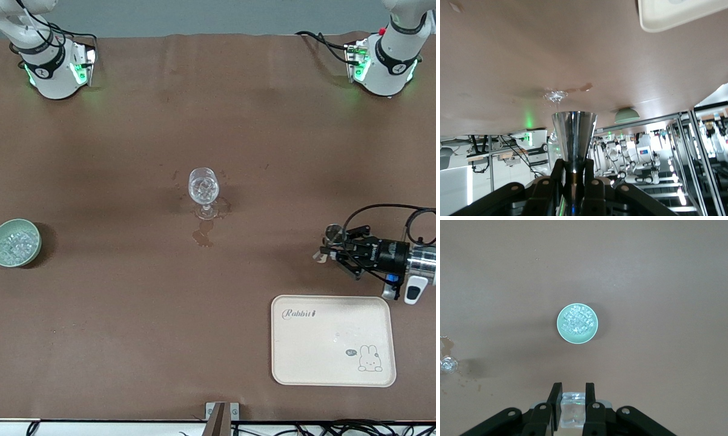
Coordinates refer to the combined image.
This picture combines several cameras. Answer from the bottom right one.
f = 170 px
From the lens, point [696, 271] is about 57.9 cm away.
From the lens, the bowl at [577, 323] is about 59.5 cm away.
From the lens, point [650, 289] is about 59.4 cm away.
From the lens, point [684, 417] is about 68.7 cm away.
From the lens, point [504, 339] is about 64.0 cm away.
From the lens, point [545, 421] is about 10.0 cm away.
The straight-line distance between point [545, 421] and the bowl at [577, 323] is 50.1 cm.
